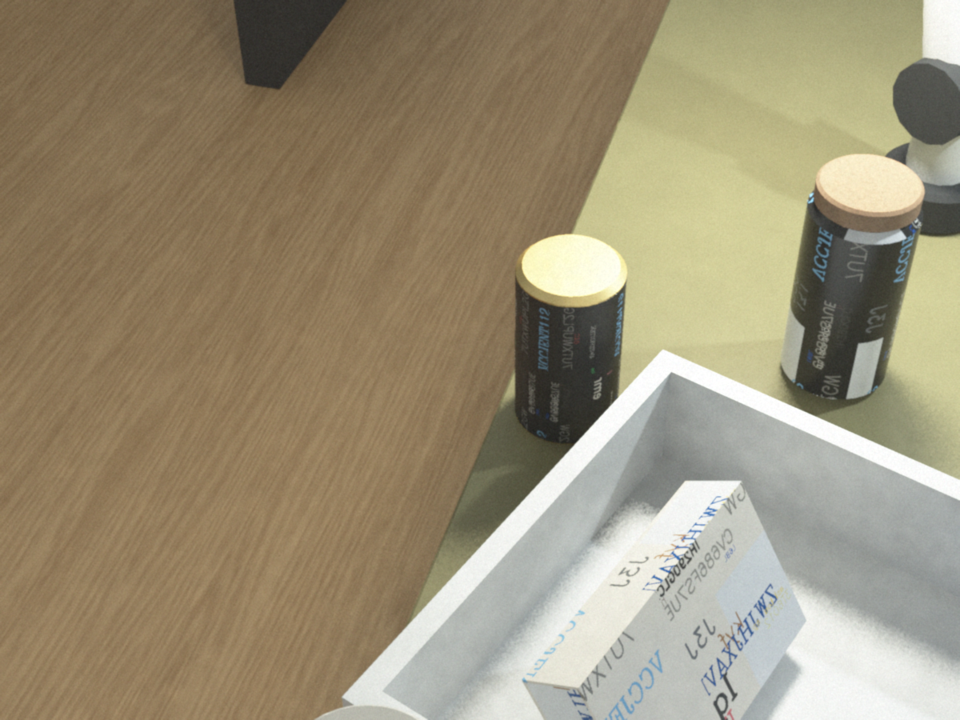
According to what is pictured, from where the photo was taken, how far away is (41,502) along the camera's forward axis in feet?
6.10

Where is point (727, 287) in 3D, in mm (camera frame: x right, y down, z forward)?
(176, -51, 1018)

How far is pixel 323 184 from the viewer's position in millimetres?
2375

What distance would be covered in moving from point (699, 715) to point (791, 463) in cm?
18.2

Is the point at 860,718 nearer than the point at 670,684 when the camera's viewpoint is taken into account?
No

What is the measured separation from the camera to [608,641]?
67.1cm

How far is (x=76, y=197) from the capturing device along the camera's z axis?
235.8 cm

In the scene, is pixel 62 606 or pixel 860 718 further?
pixel 62 606

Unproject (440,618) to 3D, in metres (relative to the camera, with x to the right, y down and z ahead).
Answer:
(-0.020, 0.129, 0.713)

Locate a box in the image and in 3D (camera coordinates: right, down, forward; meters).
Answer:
(676, 620), at (0.096, 0.127, 0.699)

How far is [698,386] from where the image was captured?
2.748 feet

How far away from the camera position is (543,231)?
2271mm

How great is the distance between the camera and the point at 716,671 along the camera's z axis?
71.8cm

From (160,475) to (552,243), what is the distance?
1154 mm

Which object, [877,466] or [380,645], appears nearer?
[877,466]

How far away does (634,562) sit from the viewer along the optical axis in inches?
28.35

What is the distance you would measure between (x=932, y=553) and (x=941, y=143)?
0.34 m

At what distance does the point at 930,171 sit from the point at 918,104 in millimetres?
57
